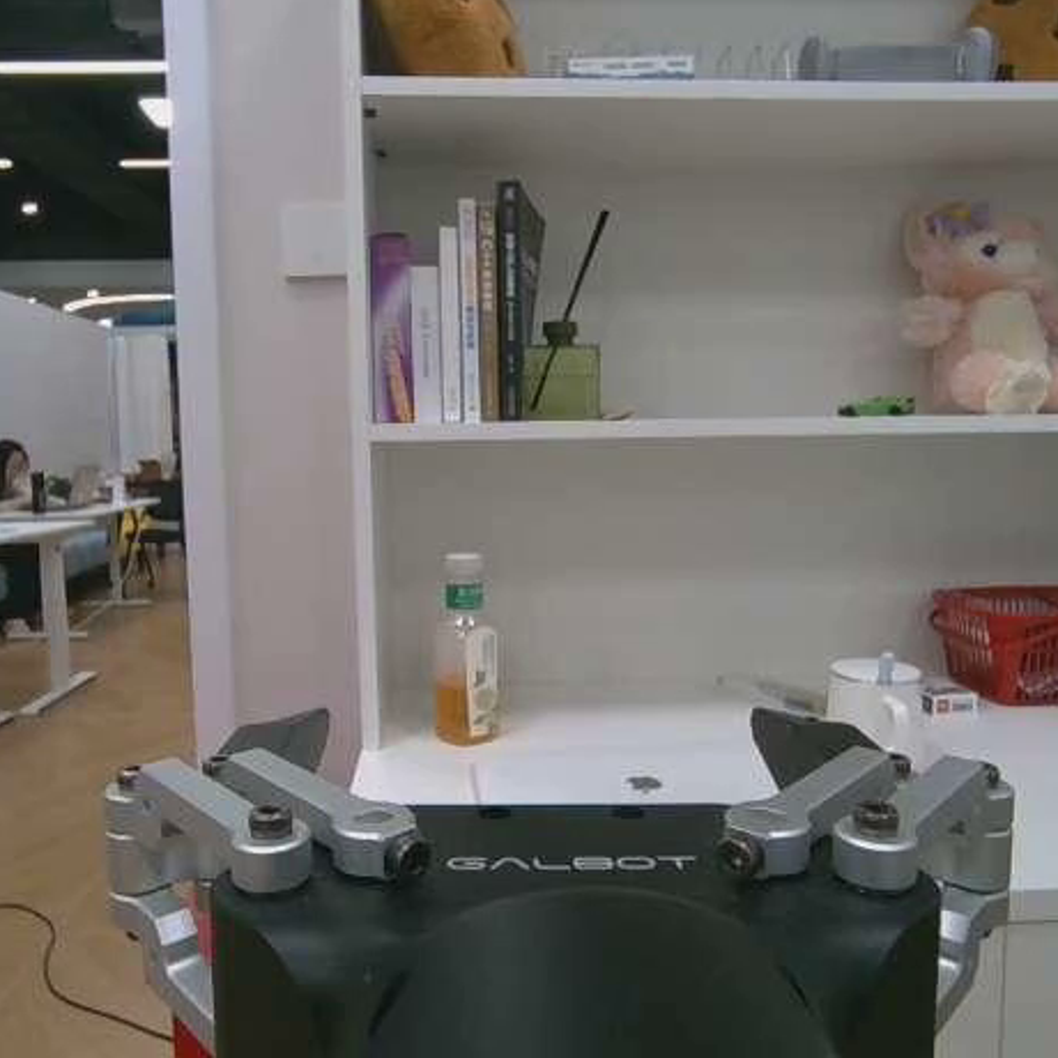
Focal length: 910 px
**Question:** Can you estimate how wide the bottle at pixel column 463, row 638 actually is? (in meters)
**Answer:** 0.066 m

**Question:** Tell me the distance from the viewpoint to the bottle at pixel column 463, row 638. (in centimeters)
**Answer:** 95.0 cm

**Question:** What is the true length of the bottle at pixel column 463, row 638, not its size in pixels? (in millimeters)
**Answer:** 203 mm

